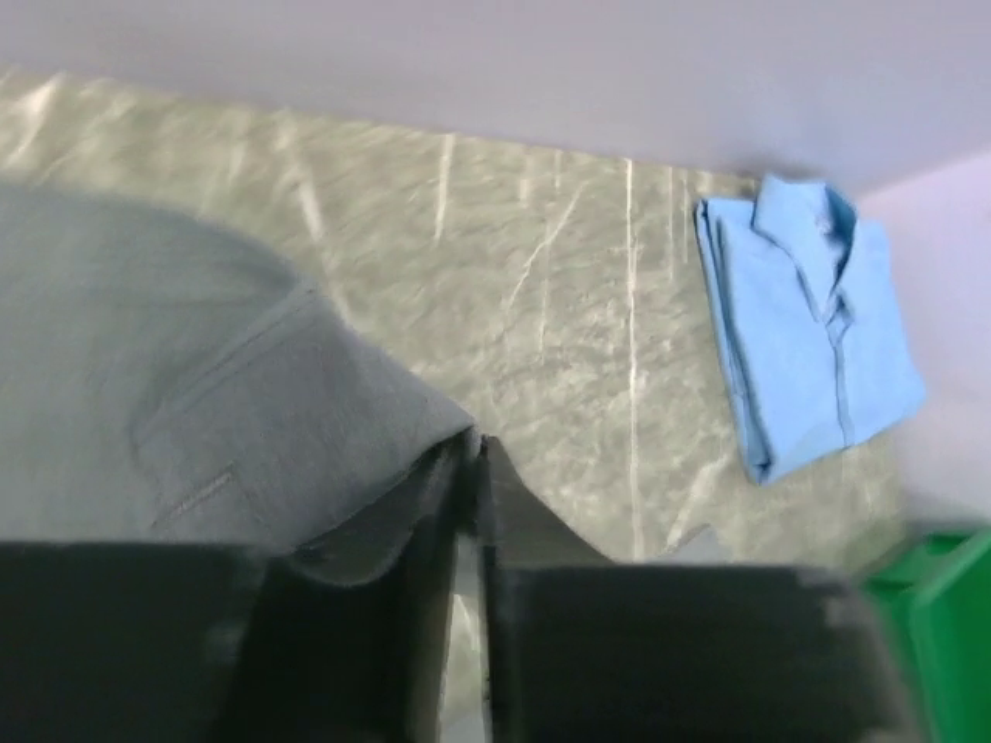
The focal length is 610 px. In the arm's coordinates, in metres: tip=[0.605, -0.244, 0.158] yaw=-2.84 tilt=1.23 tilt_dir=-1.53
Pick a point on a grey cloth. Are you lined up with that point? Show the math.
Grey cloth: pixel (191, 395)
Going straight down, the gripper lands at: (293, 481)
Error right in the image ≈ -0.045 m
Error up in the image ≈ 0.029 m
Image right, in the arm's axes = (cos(yaw), sin(yaw)) = (cos(-2.84), sin(-2.84)) = (-0.955, -0.297)
Image up, in the arm's axes = (-sin(yaw), cos(yaw)) = (0.297, -0.955)
Move = error right × image right + error up × image up = -0.045 × (-0.955, -0.297) + 0.029 × (0.297, -0.955) = (0.052, -0.014) m
New position = tip + move = (0.605, -0.244) + (0.052, -0.014) = (0.657, -0.258) m
Length of the move = √(0.052² + (-0.014)²) = 0.054 m
Lined up (within 0.02 m)? 0.054 ≥ 0.02, so no
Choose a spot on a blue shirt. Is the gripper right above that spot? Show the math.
Blue shirt: pixel (821, 372)
Going straight down, the gripper lands at: (293, 481)
Error right in the image ≈ 0.399 m
Error up in the image ≈ 0.107 m
Image right, in the arm's axes = (cos(yaw), sin(yaw)) = (cos(-2.84), sin(-2.84)) = (-0.955, -0.297)
Image up, in the arm's axes = (-sin(yaw), cos(yaw)) = (0.297, -0.955)
Move = error right × image right + error up × image up = 0.399 × (-0.955, -0.297) + 0.107 × (0.297, -0.955) = (-0.349, -0.221) m
New position = tip + move = (0.605, -0.244) + (-0.349, -0.221) = (0.256, -0.465) m
Length of the move = √((-0.349)² + (-0.221)²) = 0.413 m
Lined up (within 0.02 m)? 0.413 ≥ 0.02, so no
